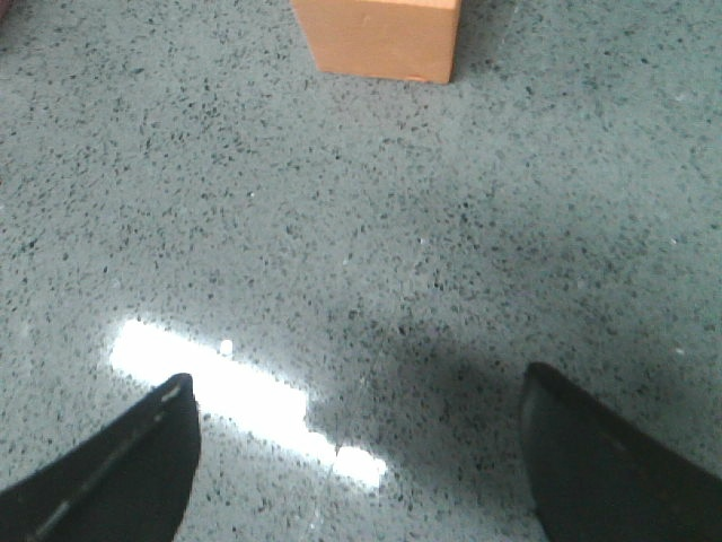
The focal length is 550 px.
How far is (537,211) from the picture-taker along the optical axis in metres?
0.235

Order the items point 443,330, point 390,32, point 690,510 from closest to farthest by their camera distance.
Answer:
point 690,510 < point 390,32 < point 443,330

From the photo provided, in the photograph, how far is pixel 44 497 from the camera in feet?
0.234

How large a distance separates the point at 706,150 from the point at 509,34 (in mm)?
96

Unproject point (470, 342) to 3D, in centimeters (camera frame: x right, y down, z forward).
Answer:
(4.7, 3.5, 22.9)

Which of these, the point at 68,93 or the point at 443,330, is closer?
the point at 443,330

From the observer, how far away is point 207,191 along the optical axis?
0.250 meters

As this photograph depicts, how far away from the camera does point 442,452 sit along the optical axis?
22.4 cm

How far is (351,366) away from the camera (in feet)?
0.762

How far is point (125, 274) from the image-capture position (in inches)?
9.75

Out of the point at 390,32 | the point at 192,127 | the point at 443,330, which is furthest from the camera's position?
the point at 192,127

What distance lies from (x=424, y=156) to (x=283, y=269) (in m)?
0.079

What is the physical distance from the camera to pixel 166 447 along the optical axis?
97 mm

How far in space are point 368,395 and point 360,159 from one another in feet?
0.333

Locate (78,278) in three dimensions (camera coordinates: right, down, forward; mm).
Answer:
(-124, 9, 250)

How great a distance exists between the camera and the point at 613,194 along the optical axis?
0.233 metres

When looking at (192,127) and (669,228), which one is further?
(192,127)

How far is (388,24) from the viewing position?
0.204 metres

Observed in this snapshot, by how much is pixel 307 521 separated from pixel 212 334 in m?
0.085

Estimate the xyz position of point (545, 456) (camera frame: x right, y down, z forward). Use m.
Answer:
(0.035, 0.037, 0.104)

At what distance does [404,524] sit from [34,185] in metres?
0.220

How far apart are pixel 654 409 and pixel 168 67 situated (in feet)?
0.838
